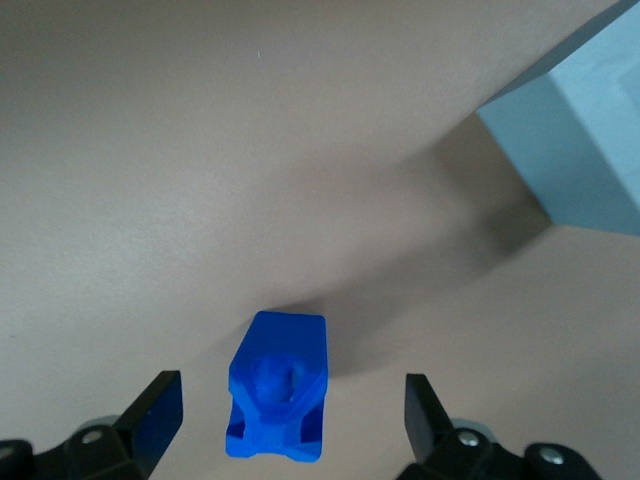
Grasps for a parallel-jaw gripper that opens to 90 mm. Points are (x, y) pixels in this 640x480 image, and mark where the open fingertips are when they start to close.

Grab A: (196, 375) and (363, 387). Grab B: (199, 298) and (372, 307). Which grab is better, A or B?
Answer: A

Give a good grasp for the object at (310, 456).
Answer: [[213, 385], [349, 387]]

